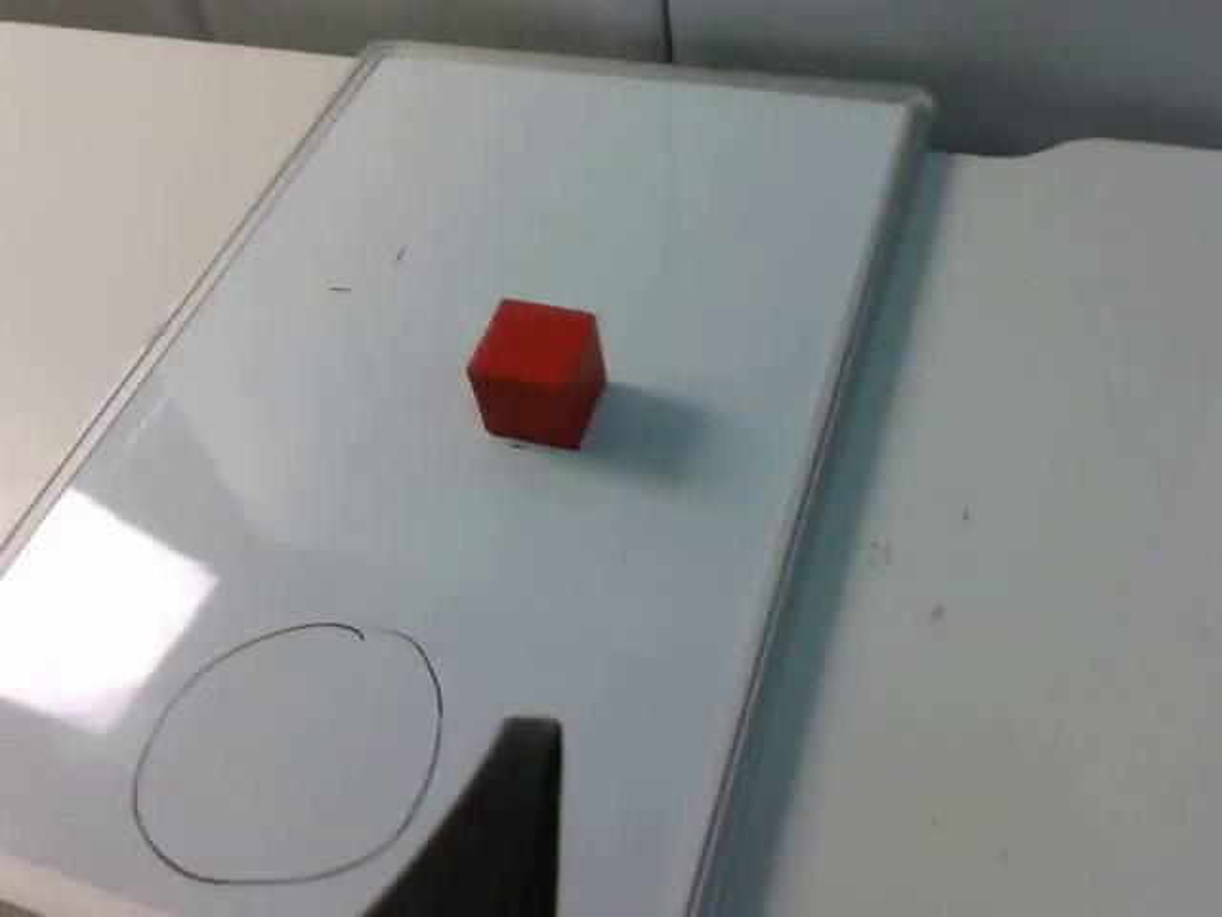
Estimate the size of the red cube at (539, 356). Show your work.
Physical size ≈ 6.8 cm
Edges: (524, 440), (549, 306)
Size in the image = √((549 - 524)² + (440 - 306)²) = 136 px
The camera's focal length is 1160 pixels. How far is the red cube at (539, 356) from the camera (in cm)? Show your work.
Depth = focal length · physical size / size in the image = 1160 · 6.8 / 136 = 58.0 cm
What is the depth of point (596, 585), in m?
0.536
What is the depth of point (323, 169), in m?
0.756
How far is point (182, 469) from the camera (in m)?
0.617
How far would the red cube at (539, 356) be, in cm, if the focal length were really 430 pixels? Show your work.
Depth = focal length · physical size / size in the image = 430 · 6.8 / 136 = 21.5 cm
